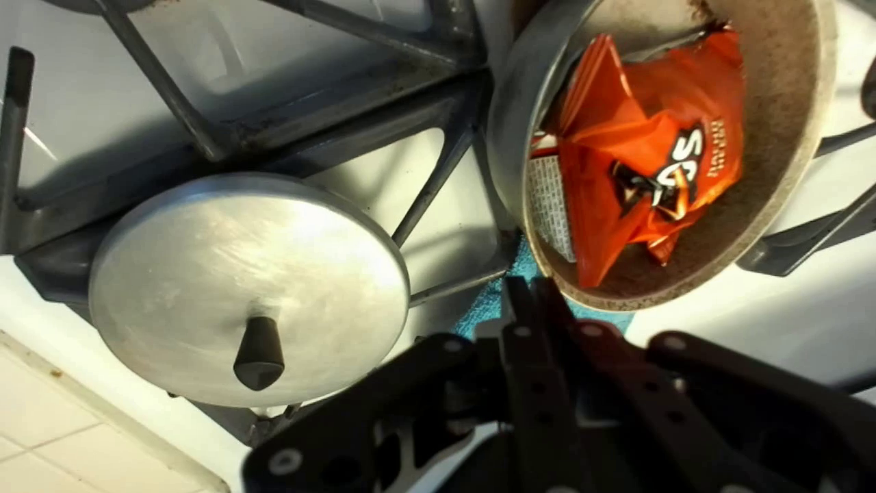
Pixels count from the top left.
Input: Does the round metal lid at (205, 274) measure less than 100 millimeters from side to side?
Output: No.
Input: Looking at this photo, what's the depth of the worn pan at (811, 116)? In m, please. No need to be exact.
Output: 0.24 meters.
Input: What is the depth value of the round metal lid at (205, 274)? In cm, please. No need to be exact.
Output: 23 centimeters.
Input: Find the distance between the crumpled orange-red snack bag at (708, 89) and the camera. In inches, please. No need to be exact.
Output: 8 inches.
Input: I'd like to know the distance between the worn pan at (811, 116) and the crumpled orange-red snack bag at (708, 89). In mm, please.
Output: 73 millimeters.
